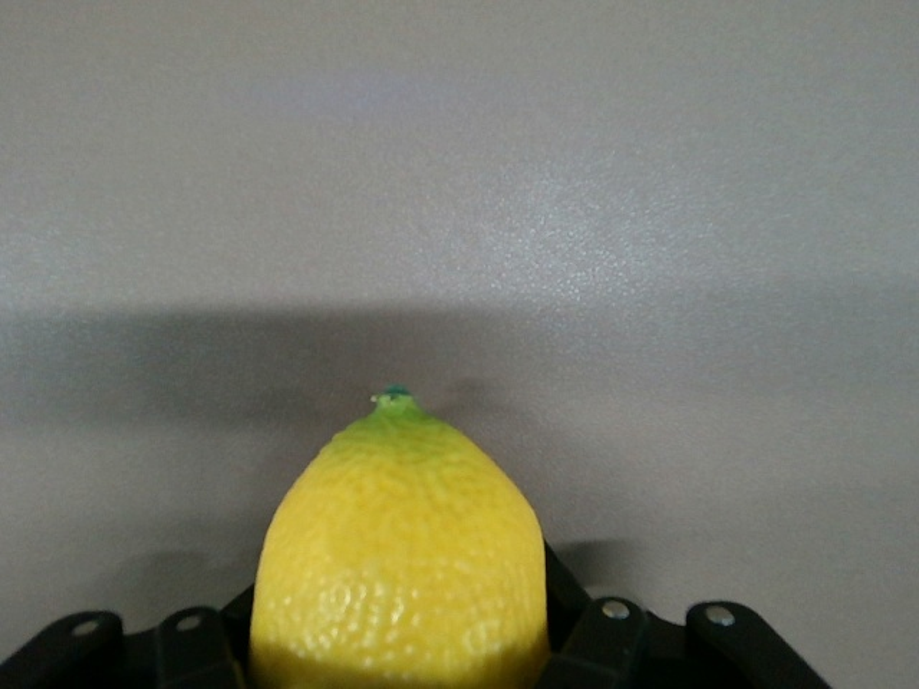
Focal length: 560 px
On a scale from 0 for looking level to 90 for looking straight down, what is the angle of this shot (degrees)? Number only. 85
